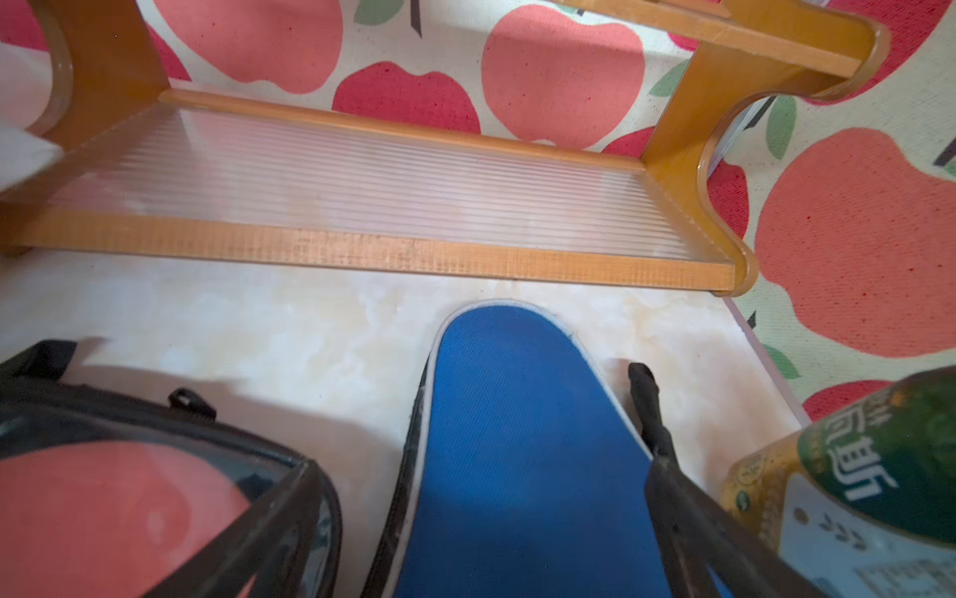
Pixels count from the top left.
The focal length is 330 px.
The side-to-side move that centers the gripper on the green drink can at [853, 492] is 0.127 meters right.
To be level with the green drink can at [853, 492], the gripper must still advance 0.012 meters.
